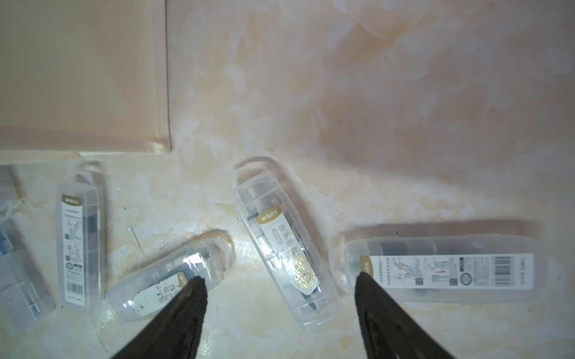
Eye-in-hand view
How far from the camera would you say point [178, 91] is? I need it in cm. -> 18.7
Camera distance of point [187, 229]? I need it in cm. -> 20.3
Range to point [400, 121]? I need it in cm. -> 16.1
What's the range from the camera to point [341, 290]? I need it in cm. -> 18.5
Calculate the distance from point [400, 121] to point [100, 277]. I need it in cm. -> 33.1
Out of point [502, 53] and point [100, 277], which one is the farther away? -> point [100, 277]
